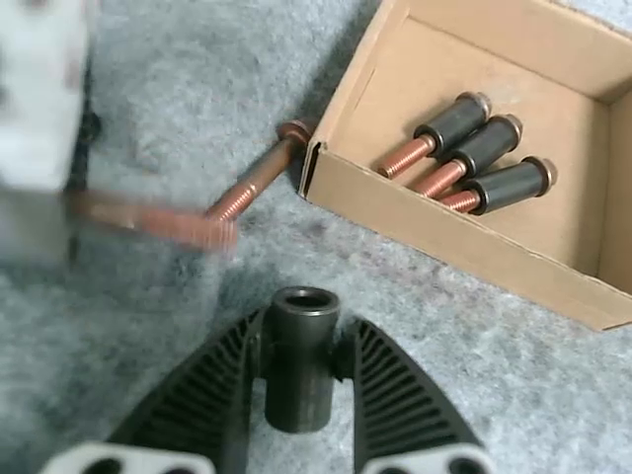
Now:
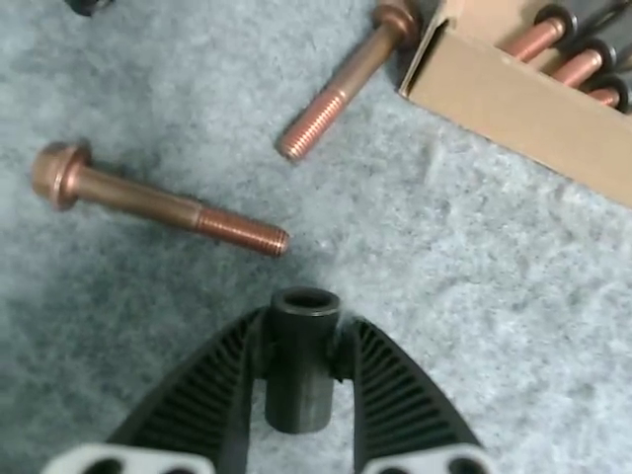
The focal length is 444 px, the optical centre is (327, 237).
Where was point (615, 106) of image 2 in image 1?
[476, 205]
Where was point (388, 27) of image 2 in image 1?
[291, 140]
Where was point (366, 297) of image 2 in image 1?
hidden
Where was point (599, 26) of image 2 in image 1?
[464, 140]
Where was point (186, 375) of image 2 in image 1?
on the gripper
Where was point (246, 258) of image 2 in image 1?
hidden
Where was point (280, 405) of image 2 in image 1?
on the gripper
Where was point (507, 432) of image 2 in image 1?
out of view
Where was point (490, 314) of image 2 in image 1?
hidden
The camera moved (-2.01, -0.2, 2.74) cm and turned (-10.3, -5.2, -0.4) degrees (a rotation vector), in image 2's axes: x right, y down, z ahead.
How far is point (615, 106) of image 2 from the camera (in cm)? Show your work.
Match in image 1: (476, 205)
Lens distortion: small
Corrected for the turn = (476, 205) rotated by (10.3, 5.2, 0.4) degrees = (528, 121)
Disparity in x = 528 - 615 = -87 px
Pixels from centre = 528 - 327 = 201 px
Depth = (focal length · move right - pixels from centre · move ahead) / disparity = (444 · (-2.01) - 201 · 2.74) / (-87) = (-892.44 - 550.74) / (-87) = -1443.18 / (-87) = 16.6 cm
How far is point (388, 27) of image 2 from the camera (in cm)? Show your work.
Match in image 1: (291, 140)
Lens distortion: small
Corrected for the turn = (291, 140) rotated by (10.3, 5.2, 0.4) degrees = (332, 52)
Disparity in x = 332 - 388 = -56 px
Pixels from centre = 332 - 327 = 5 px
Depth = (focal length · move right - pixels from centre · move ahead) / disparity = (444 · (-2.01) - 5 · 2.74) / (-56) = (-892.44 - 13.7) / (-56) = -906.14 / (-56) = 16.2 cm
